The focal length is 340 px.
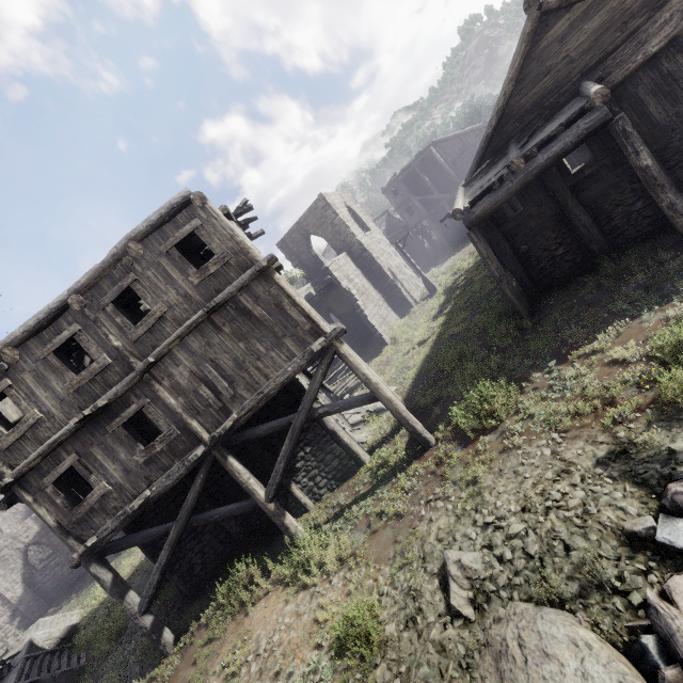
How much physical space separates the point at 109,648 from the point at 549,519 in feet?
56.0

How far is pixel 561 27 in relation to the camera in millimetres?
10000

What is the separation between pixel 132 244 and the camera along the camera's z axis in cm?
947

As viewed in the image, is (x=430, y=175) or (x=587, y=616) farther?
(x=430, y=175)

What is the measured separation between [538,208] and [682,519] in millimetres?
11104

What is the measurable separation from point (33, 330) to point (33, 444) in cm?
316

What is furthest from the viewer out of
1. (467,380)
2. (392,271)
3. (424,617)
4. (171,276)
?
(392,271)

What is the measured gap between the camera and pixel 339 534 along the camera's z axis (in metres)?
9.78

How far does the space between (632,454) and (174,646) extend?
12520mm

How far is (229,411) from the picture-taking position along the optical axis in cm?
984

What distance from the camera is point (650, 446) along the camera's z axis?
18.6 ft

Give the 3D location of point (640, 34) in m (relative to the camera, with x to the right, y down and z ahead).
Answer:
(8.28, -8.49, 9.45)

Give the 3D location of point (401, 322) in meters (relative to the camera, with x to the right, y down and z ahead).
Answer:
(4.54, -1.40, 25.69)

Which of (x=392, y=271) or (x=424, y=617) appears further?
(x=392, y=271)

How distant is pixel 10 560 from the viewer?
30672mm

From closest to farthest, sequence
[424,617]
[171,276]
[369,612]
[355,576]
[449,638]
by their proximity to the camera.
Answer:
[449,638], [424,617], [369,612], [355,576], [171,276]

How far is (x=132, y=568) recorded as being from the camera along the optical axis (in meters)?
21.3

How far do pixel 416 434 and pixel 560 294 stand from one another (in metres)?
7.67

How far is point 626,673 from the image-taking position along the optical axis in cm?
376

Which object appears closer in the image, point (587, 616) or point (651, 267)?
point (587, 616)

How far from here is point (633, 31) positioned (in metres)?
9.52

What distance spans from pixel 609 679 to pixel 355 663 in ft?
13.0

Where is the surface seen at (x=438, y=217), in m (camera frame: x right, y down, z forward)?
(11.47, -14.77, 40.56)
